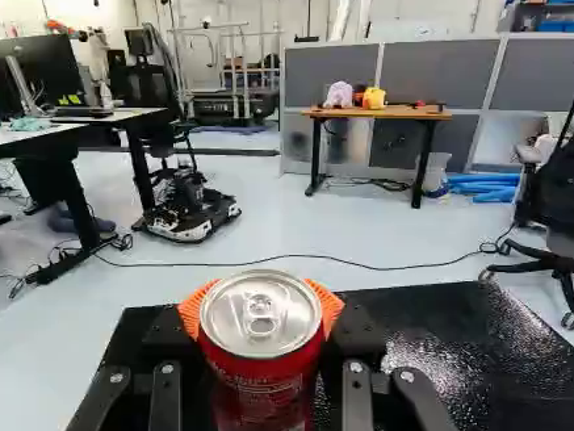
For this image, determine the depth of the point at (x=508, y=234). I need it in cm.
About 223.2 cm.
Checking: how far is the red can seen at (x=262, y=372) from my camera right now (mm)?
It's 121 mm away.
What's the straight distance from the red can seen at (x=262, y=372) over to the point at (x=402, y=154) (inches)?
Around 122.4 in.
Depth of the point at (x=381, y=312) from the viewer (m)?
About 0.371 m from the camera.
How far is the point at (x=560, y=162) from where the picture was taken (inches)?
57.9 in.
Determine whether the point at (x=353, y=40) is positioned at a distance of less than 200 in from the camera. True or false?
True.
